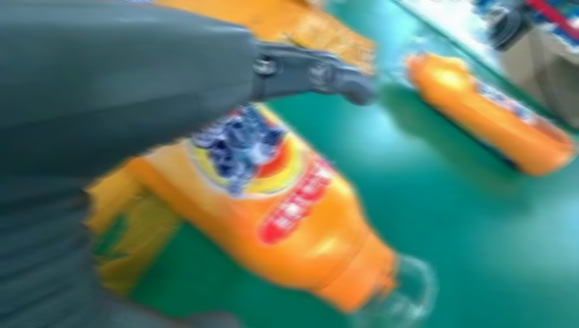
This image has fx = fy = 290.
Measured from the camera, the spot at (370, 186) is twenty-eight centimetres away.
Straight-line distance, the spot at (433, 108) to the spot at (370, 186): twenty-four centimetres.
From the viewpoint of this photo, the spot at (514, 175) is forty-four centimetres away.
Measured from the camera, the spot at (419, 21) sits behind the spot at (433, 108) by twenty-one centimetres.
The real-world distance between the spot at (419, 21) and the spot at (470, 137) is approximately thirty-five centimetres.
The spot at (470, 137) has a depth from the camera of forty-five centimetres.
